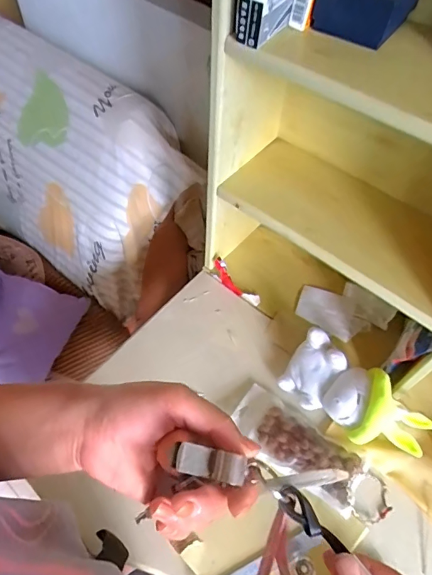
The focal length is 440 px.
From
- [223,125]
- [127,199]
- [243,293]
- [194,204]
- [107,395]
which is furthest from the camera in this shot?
[194,204]

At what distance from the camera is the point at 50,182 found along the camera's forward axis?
97.7 cm

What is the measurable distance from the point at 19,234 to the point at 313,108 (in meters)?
0.847

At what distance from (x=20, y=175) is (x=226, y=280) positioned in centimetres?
60.7

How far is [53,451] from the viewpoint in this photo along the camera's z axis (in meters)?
0.283

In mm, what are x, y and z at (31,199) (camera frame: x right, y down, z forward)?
(-458, -219, 1055)

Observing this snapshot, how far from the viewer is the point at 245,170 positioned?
67.0 cm

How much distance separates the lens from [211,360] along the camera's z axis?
720mm

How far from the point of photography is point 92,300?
108.3 centimetres

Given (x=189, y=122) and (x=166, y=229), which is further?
(x=166, y=229)

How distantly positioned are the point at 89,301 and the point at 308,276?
557mm

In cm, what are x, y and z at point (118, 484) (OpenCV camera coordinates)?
(-6.4, 12.9, 27.8)

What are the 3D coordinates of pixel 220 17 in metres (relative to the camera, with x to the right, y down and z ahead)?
(0.003, -0.265, 0.440)

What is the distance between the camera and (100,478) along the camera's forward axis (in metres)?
0.278

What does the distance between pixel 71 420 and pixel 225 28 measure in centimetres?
40.0

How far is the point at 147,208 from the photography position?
996mm

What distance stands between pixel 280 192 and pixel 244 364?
27.8 cm

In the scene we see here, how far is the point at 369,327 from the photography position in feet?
2.498

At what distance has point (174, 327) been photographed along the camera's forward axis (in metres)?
0.747

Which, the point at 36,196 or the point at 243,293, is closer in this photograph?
the point at 243,293

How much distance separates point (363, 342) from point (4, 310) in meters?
0.790

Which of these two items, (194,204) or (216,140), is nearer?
(216,140)

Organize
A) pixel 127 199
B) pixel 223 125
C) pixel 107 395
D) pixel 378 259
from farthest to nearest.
pixel 127 199, pixel 378 259, pixel 223 125, pixel 107 395
